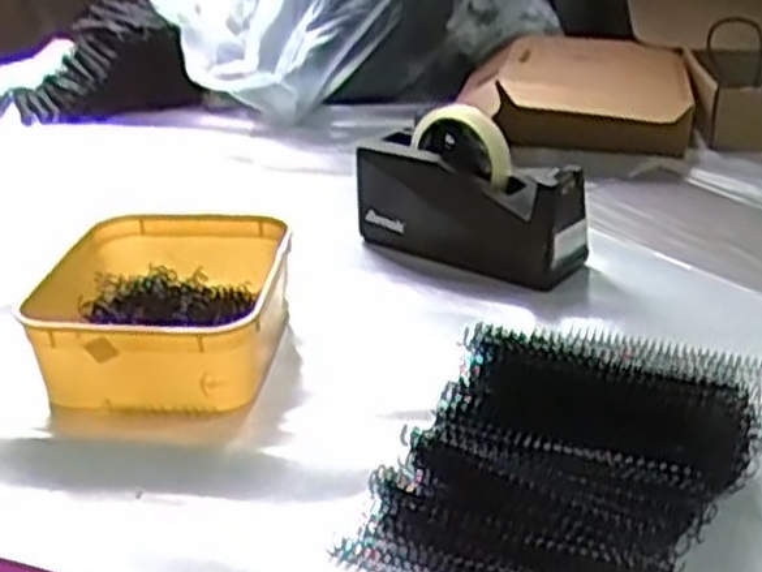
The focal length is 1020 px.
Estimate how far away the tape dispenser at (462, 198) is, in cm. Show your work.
Opposite edges: (355, 166), (587, 232)
Actual size ≈ 21.2 cm
Apparent size = √((587 − 355)² + (232 − 166)²) = 241 px
Distance = focal length × actual size / apparent size = 1020 × 21.2 / 241 = 89.7 cm
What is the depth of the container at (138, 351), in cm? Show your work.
Opposite edges: (17, 314), (287, 314)
Actual size ≈ 19.6 cm
Apparent size = 287 − 17 = 270 px
Distance = focal length × actual size / apparent size = 1020 × 19.6 / 270 = 74.0 cm
